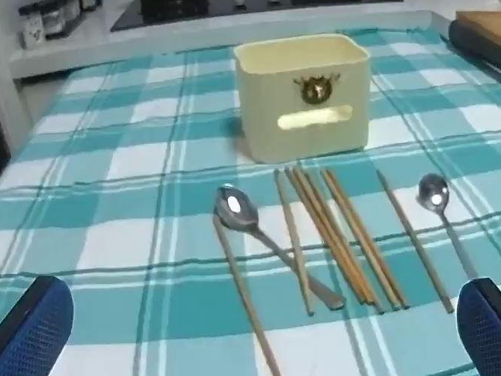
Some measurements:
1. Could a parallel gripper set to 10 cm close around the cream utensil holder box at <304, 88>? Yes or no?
No
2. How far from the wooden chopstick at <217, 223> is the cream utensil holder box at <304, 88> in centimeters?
Approximately 19.0 cm
